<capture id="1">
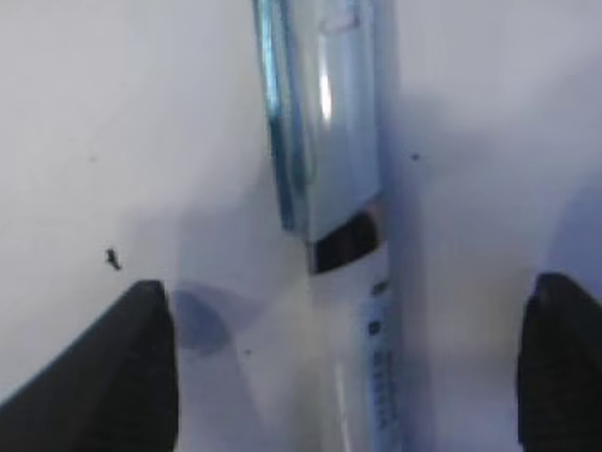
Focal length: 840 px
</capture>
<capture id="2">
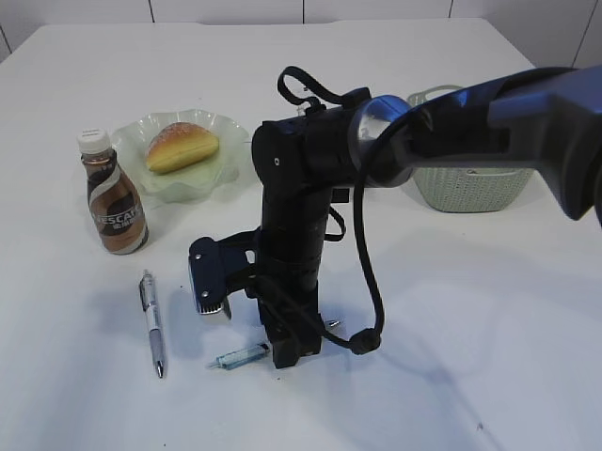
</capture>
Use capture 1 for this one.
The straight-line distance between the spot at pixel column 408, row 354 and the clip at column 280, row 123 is 4 centimetres.
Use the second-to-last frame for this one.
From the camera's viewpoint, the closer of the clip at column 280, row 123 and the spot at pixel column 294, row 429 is the clip at column 280, row 123.
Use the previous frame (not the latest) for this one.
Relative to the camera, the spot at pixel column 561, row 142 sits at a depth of 12 centimetres.
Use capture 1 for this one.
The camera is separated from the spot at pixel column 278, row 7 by 11 centimetres.
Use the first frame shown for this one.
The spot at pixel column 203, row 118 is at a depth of 12 centimetres.
